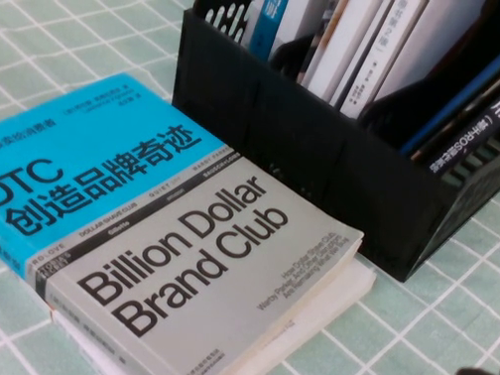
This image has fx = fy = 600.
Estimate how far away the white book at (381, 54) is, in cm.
36.0
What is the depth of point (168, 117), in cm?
41.7
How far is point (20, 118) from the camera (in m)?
0.388
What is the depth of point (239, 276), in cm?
33.6
